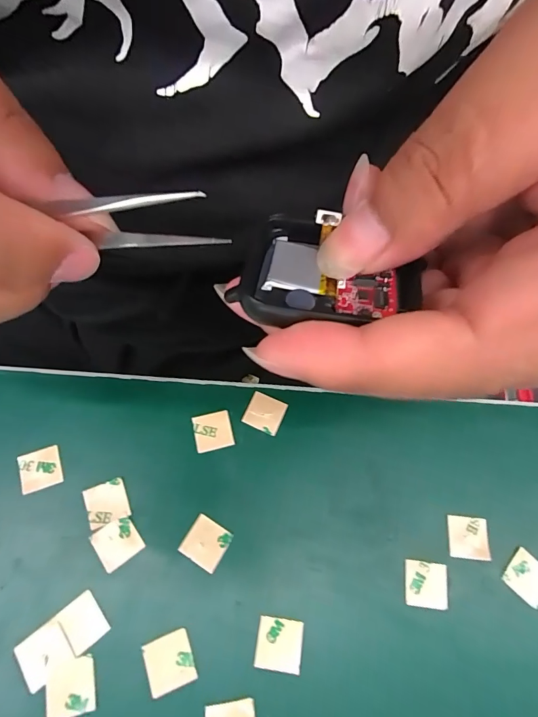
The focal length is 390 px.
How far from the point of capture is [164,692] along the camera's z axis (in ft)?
0.426

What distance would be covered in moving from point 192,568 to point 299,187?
0.180 m

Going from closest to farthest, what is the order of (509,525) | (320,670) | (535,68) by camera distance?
(535,68), (320,670), (509,525)

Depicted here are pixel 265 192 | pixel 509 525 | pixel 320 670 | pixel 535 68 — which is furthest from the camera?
pixel 265 192

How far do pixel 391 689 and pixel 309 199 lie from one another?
210 mm

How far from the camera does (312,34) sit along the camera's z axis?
5.85 inches

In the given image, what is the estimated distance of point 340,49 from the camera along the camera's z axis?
0.498 feet

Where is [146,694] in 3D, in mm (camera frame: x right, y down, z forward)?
(-41, 111, 129)

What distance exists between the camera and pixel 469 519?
0.158 m

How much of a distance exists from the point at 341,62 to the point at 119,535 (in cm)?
20.4

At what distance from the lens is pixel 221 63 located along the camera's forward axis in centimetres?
16.5

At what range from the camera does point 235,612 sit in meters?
0.139

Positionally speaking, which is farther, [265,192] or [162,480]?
[265,192]

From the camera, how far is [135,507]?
0.497ft

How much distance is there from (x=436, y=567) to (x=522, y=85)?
0.498 ft

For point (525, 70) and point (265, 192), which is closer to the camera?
point (525, 70)

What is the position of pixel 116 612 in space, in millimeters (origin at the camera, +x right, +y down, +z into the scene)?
(-54, 90, 138)

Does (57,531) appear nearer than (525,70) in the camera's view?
No

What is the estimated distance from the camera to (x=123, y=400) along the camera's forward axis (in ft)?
0.549

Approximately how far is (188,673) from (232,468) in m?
0.069

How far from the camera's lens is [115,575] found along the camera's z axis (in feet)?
0.467

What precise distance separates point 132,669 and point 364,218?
0.522 feet

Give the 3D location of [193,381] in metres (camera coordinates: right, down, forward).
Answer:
(-0.033, 0.010, 0.173)
